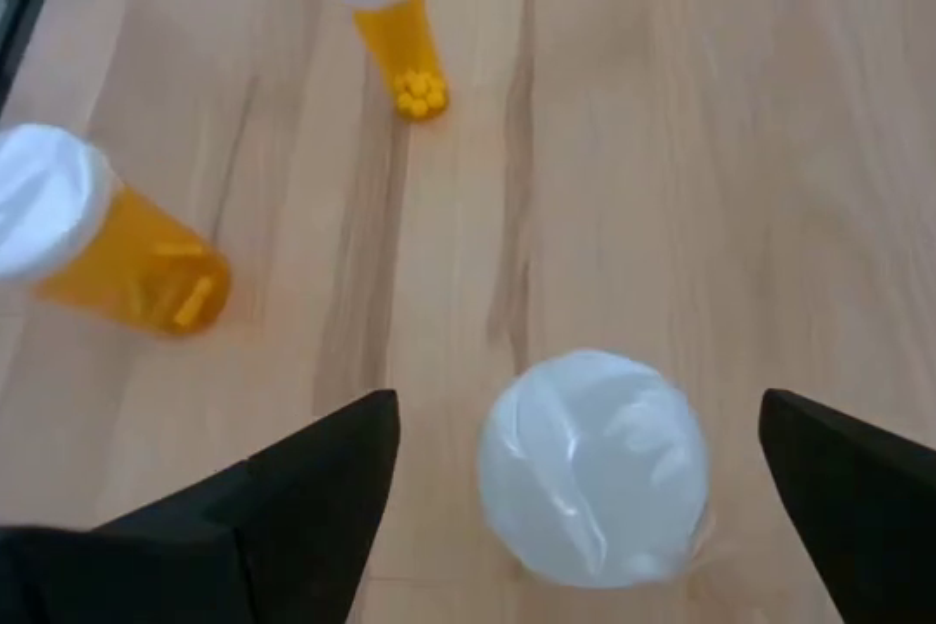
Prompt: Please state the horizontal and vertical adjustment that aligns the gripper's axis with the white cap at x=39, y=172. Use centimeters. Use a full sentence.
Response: Move the gripper 13.6 centimeters to the left and 3.9 centimeters up.

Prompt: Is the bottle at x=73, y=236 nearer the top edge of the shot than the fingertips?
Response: Yes.

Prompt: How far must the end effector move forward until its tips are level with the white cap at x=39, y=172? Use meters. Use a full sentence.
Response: Projected onto the approach axis, the distance from the fingertips to the white cap at x=39, y=172 comes to 0.051 meters.

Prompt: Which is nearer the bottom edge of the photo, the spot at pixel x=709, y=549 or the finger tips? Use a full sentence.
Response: The spot at pixel x=709, y=549 is nearer the bottom of the photo than the finger tips.

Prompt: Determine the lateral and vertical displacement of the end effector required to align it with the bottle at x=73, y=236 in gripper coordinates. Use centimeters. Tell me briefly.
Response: It's 12.5 centimeters to the left and 2.4 centimeters up.

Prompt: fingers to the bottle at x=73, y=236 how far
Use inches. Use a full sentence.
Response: The distance from the fingertips to the bottle at x=73, y=236 is 5.3 inches.

